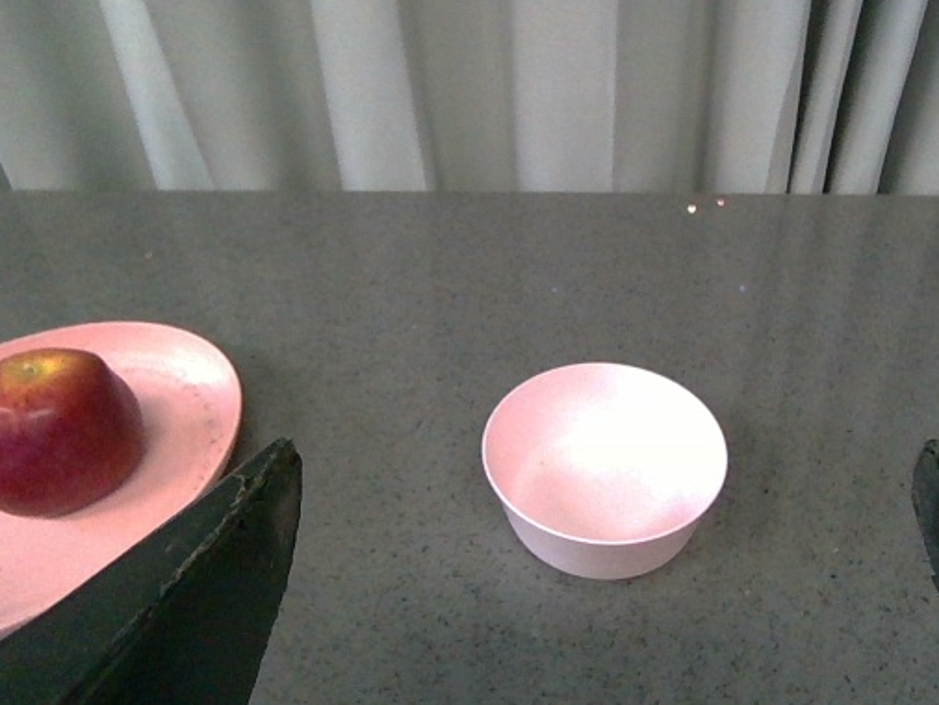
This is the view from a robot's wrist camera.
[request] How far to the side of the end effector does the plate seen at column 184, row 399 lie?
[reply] left: 9 inches
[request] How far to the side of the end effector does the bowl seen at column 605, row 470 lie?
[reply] right: 1 inch
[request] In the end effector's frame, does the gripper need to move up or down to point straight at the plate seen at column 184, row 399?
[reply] down
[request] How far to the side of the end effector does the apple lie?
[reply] left: 10 inches
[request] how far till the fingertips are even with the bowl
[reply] 10 inches
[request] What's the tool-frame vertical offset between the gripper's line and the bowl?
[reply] down: 9 inches
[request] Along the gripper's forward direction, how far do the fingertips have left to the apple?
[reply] 8 inches
